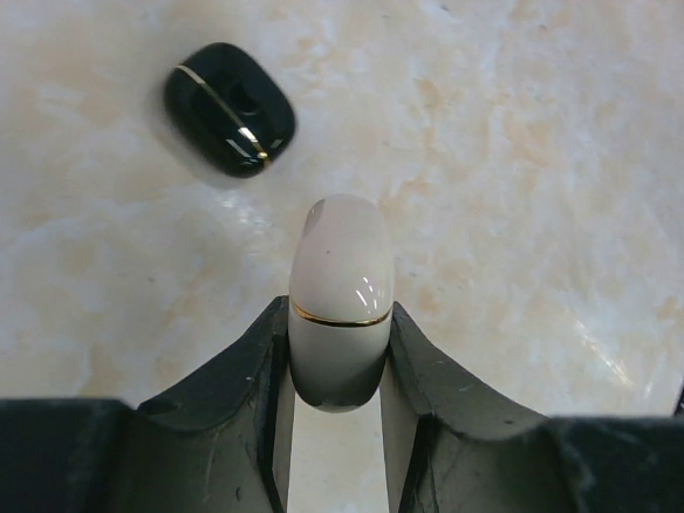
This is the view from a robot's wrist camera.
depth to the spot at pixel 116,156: 7.8 in
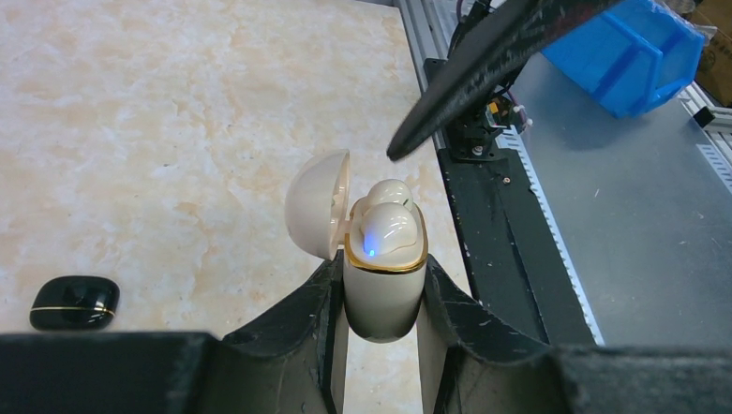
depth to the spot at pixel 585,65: 25.1 in
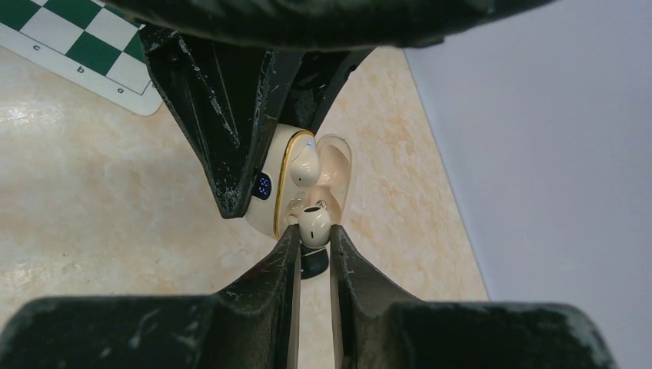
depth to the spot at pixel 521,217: 23.4 in
